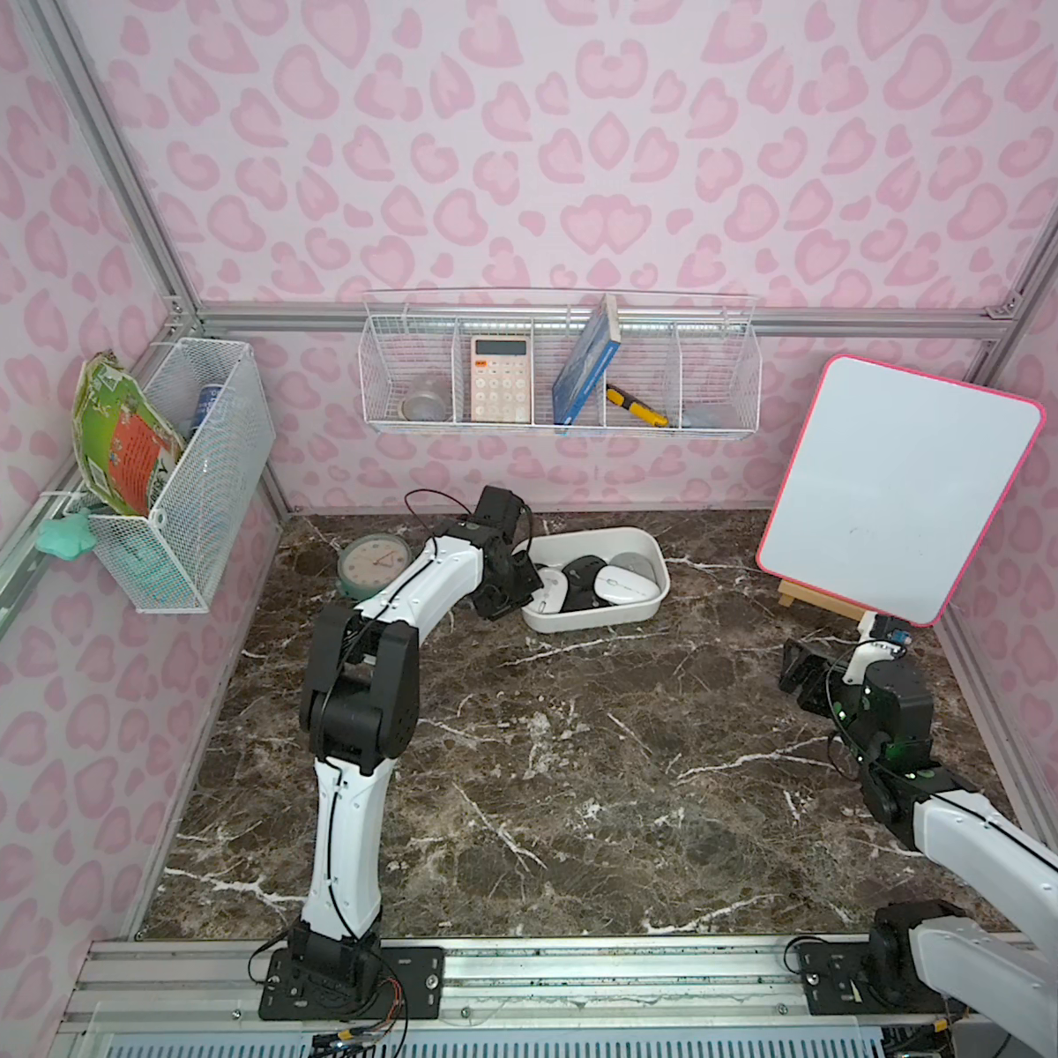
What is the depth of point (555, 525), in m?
1.217
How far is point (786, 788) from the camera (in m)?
0.896
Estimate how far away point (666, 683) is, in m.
0.999
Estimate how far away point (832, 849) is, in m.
0.846
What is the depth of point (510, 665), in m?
1.028
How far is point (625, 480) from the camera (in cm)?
123.3
